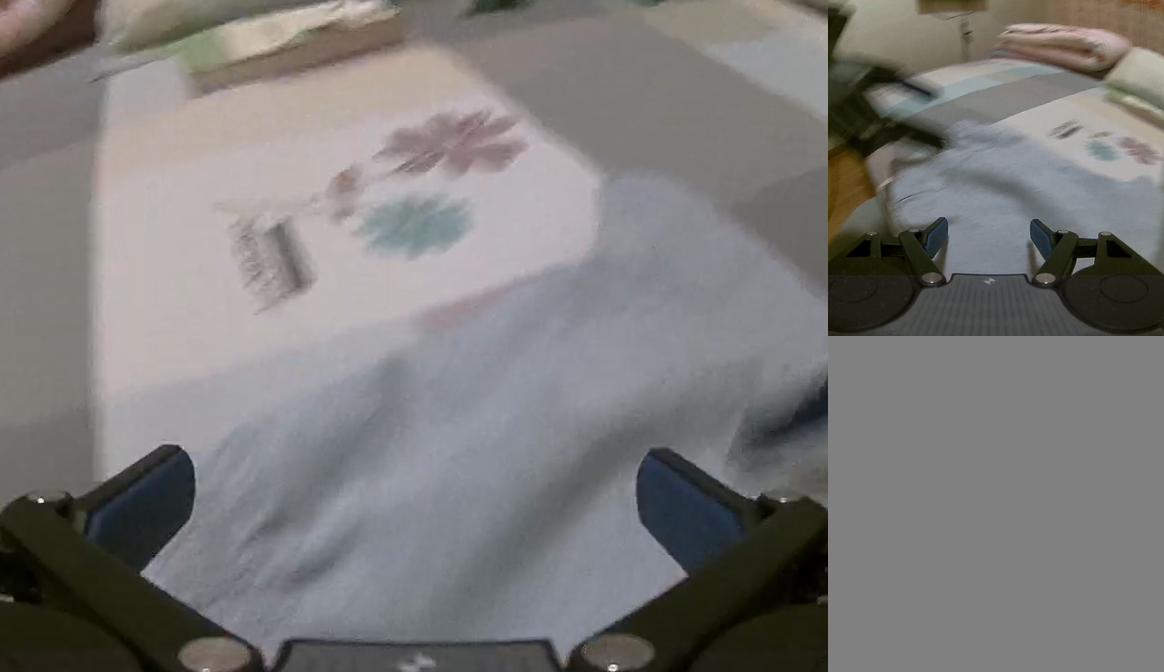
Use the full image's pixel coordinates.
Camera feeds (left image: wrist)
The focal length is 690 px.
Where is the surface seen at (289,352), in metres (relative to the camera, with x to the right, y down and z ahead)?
(-0.066, 0.009, 0.362)

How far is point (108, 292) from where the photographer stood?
0.412m

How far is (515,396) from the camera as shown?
0.942 feet

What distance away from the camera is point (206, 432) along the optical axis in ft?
1.053

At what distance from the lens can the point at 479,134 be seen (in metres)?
0.527

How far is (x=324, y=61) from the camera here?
67.3cm

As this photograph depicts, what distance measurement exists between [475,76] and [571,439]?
44.9cm

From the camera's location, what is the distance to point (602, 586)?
22.7 centimetres

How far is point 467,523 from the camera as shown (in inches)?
9.83

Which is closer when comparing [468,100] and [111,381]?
[111,381]

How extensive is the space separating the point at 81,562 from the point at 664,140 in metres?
0.517

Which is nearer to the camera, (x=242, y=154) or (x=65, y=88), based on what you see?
(x=242, y=154)

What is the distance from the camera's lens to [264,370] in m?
0.351

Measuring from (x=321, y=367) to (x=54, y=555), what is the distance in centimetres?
27.3

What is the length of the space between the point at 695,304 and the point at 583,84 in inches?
12.89

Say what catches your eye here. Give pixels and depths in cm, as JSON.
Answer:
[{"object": "pale blue garment", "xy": [497, 409], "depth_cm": 28.4}]

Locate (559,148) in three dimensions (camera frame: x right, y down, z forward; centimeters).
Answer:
(11.1, -14.1, 49.8)

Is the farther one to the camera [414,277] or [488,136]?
[488,136]
